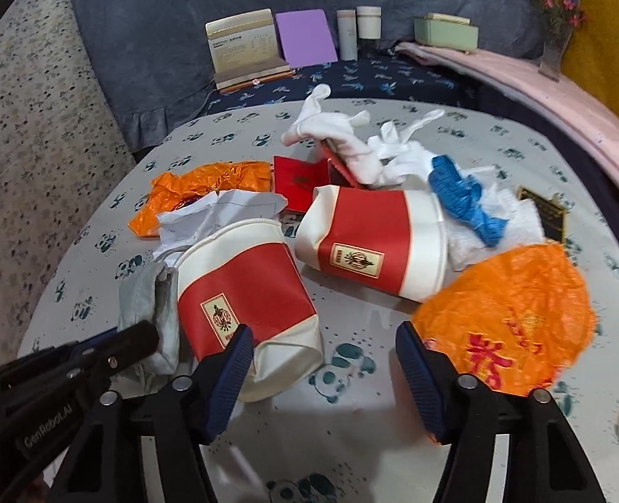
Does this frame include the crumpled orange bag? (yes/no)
Yes
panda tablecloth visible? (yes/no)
Yes
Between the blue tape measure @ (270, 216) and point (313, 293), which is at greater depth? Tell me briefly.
This image doesn't seem to have a blue tape measure in it.
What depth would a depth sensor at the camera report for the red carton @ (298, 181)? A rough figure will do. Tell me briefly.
About 0.23 m.
